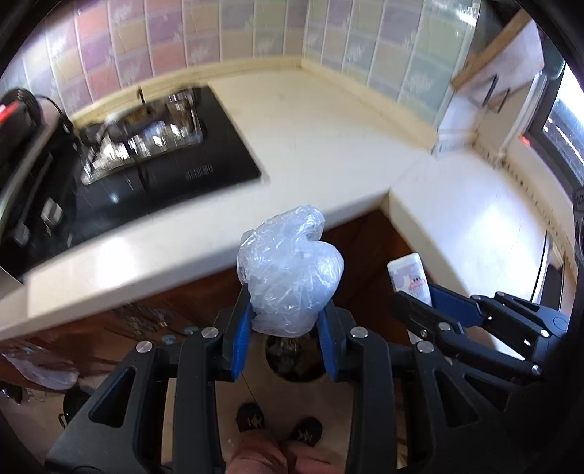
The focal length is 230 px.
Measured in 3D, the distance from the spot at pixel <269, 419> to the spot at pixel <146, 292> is 765 mm.
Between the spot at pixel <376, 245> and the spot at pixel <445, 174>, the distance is 220 mm.
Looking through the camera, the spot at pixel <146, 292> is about 215 mm away.
